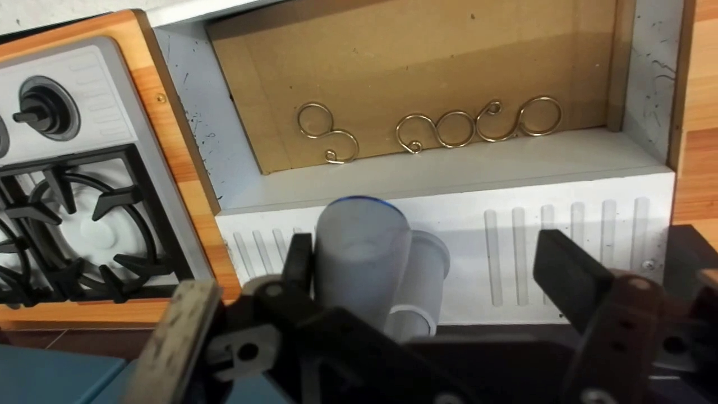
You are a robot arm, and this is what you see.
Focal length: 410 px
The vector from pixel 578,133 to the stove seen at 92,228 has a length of 42.9 cm.
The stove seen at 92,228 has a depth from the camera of 36.3 cm.
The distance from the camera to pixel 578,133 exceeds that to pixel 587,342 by 26.5 cm.
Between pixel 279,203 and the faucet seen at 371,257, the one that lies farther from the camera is pixel 279,203.
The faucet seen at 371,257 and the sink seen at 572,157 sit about 23.5 cm from each other.
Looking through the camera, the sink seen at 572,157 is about 31.2 cm away.
